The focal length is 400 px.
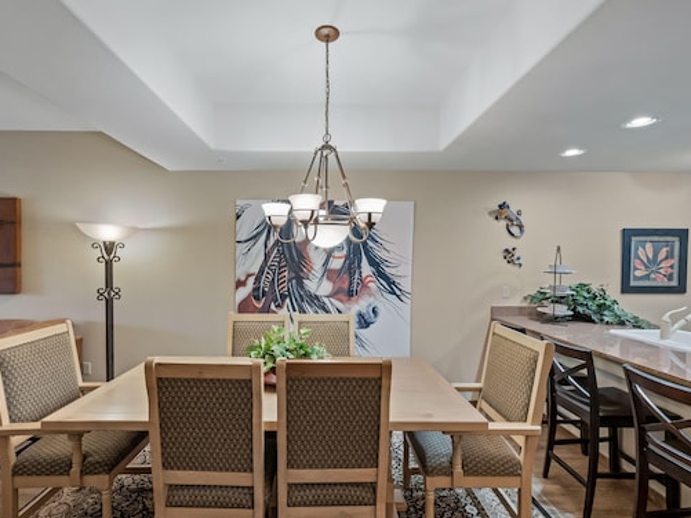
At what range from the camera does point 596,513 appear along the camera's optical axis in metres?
2.19

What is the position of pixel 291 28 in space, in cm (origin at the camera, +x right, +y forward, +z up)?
(-29, 211, 121)

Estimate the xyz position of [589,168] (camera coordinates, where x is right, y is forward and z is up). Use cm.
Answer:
(225, 381, 83)

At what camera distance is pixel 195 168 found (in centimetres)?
373

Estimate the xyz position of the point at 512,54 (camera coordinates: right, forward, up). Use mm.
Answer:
(800, 1992, 985)

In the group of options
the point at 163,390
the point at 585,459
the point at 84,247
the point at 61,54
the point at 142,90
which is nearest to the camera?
the point at 163,390

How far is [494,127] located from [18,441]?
10.2ft

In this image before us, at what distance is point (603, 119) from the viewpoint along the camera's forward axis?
247 cm

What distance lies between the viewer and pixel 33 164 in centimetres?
368

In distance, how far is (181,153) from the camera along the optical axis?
320cm

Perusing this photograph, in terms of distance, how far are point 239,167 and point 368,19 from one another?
201cm

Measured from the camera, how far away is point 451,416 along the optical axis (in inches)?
66.1

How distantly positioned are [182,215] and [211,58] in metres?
1.76

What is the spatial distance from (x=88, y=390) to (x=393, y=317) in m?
2.56

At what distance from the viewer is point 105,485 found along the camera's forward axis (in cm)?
169

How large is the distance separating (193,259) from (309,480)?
2.77 metres

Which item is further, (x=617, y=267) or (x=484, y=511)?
(x=617, y=267)

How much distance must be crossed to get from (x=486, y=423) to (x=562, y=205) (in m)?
3.05

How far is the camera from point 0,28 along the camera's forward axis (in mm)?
1495

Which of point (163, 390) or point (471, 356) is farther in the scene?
point (471, 356)

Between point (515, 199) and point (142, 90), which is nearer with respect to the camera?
point (142, 90)

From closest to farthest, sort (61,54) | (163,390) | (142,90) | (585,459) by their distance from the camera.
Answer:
(163,390)
(61,54)
(142,90)
(585,459)

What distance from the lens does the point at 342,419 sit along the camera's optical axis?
4.93 feet
